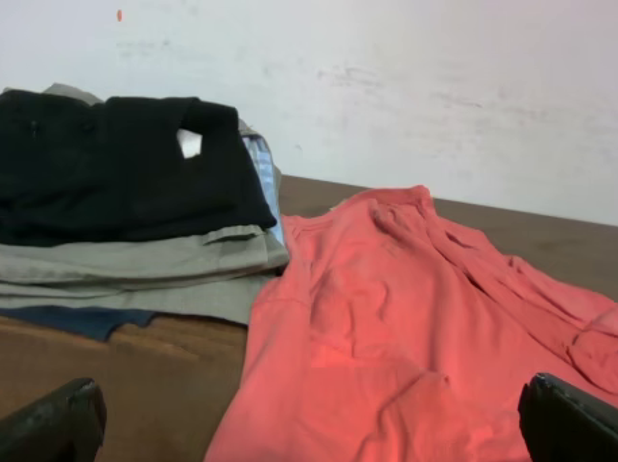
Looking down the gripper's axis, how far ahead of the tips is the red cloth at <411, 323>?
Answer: Around 9.6in
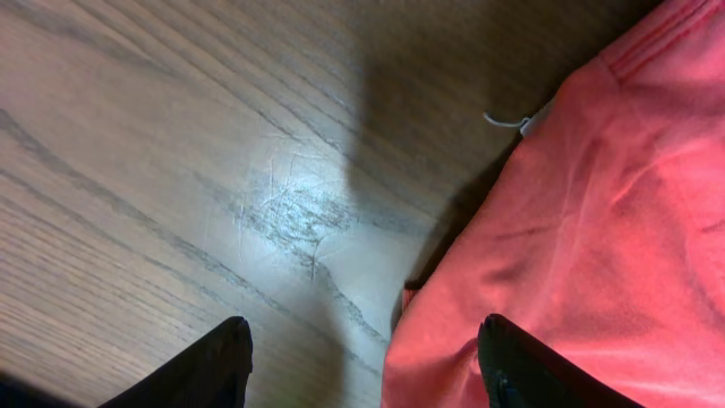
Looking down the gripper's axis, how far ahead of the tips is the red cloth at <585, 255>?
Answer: Around 2.4in
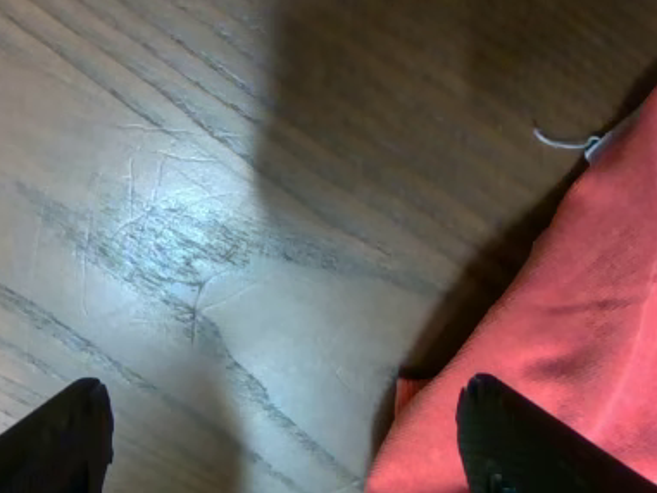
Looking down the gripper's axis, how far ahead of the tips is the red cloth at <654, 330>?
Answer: Around 2.3in
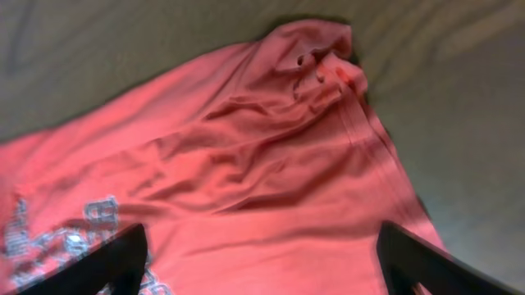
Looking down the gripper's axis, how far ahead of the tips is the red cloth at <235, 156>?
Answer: Around 7.4in
